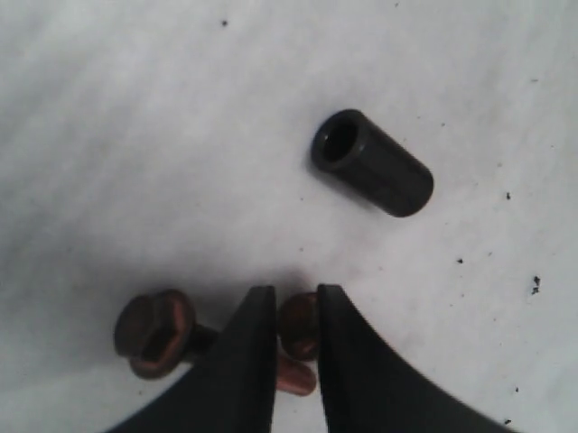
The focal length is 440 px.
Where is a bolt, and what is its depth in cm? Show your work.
Position in the image: (298, 329)
Endpoints: (298, 293), (298, 360)
Apparent size = 360 - 293 = 67 px
Physical size: about 1.8 cm
Distance = focal length * physical size / apparent size = 440 * 1.8 / 67 = 11.8 cm
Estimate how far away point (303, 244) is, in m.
0.13
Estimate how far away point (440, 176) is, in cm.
14.9
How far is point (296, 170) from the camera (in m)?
0.12
